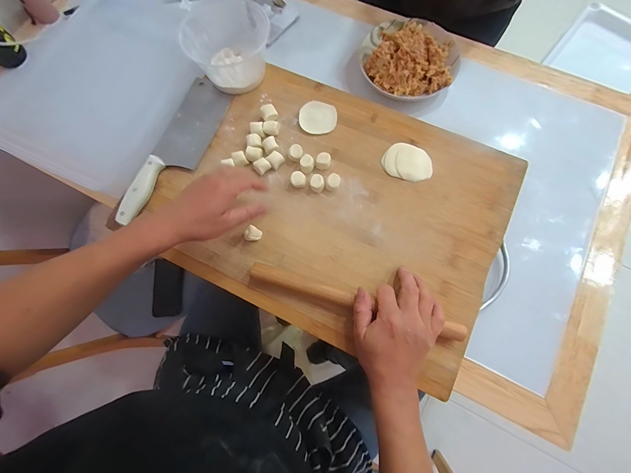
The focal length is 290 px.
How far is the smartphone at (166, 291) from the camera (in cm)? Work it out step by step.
Edge pixels: (165, 259), (162, 317)
Real size parallel to the image plane ≈ 15.1 cm
Size in pixels = √((165 - 162)² + (317 - 259)²) = 58 px
Distance = focal length × real size / size in pixels = 290 × 15.1 / 58 = 75.5 cm
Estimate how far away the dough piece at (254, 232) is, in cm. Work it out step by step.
Edge pixels: (243, 233), (262, 233)
Real size parallel to the image plane ≈ 2.9 cm
Size in pixels = 262 - 243 = 19 px
Distance = focal length × real size / size in pixels = 290 × 2.9 / 19 = 44.3 cm
